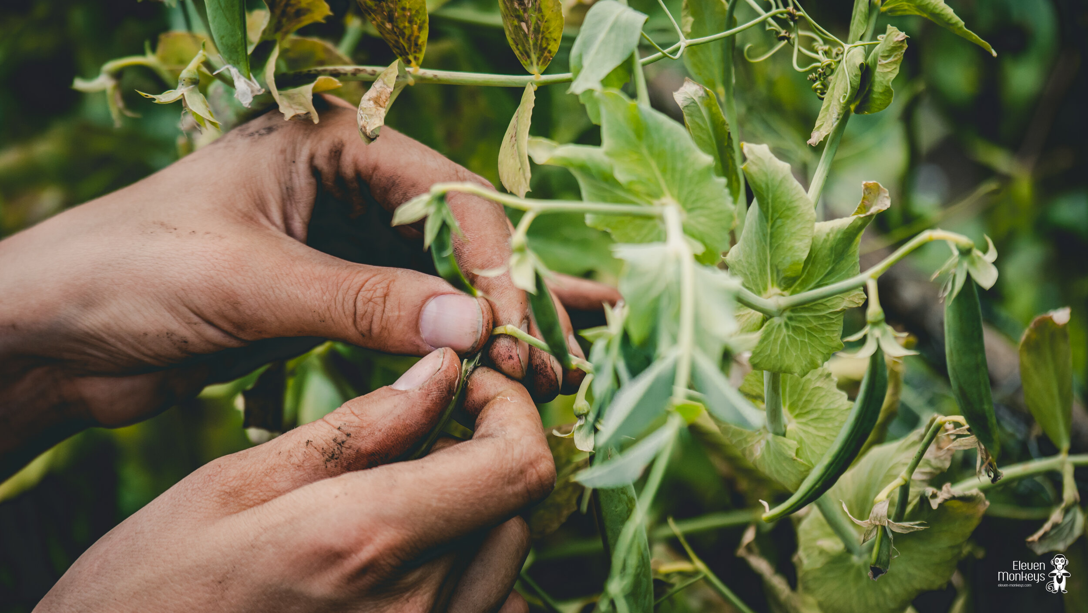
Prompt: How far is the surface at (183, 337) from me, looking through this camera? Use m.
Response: 0.247 m

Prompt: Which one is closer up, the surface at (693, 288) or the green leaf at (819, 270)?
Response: The surface at (693, 288)

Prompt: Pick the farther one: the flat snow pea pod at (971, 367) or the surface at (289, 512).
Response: The surface at (289, 512)

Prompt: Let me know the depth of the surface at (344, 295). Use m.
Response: 0.226 m

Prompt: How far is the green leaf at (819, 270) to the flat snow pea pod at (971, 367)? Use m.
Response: 0.040 m

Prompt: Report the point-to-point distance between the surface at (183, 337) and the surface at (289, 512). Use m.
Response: 0.092 m

